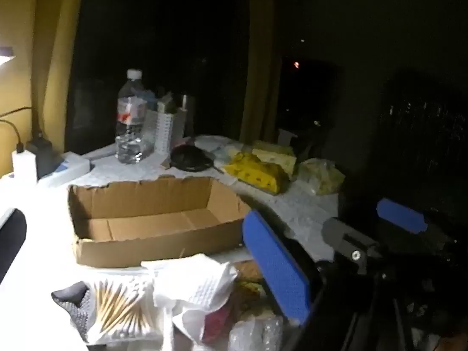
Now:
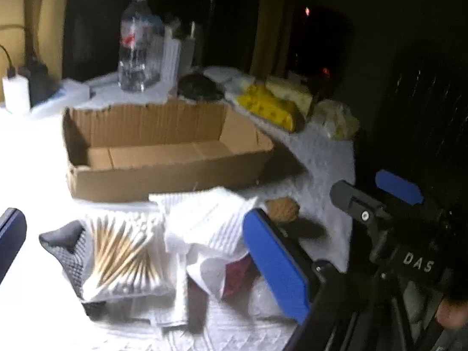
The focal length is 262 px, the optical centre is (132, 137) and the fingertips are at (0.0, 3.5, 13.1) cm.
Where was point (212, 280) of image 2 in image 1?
[193, 328]
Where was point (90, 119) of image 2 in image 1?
[91, 195]
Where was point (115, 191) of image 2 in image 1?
[113, 259]
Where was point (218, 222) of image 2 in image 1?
[196, 283]
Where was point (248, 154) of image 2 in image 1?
[229, 223]
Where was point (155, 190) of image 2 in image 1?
[146, 257]
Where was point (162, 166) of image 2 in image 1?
[153, 238]
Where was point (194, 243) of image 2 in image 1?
[178, 300]
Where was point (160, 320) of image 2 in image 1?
out of view
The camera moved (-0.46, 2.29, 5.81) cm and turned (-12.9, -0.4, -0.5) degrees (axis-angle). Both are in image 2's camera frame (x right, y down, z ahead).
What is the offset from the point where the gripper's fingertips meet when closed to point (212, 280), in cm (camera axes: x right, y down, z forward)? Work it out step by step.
Same point in image 1: (193, 328)
Lens distortion: too large to triangulate
Depth by eye ≈ 17.7 cm
Right of the camera ≈ 6.3 cm
Down from the camera ≈ 11.3 cm
Offset = (right, down, depth) - fingertips = (6.3, 11.3, 17.7) - (0.0, 3.5, 13.1) = (6.3, 7.8, 4.6) cm
Between the fingers? no
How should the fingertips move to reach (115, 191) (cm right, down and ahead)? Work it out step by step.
Same point in image 1: (113, 259)
Lens distortion: too large to triangulate
Depth by eye ≈ 27.3 cm
Right of the camera ≈ -1.9 cm
Down from the camera ≈ 5.8 cm
Offset = (right, down, depth) - fingertips = (-1.9, 5.8, 27.3) - (0.0, 3.5, 13.1) = (-1.9, 2.3, 14.2) cm
Between the fingers? no
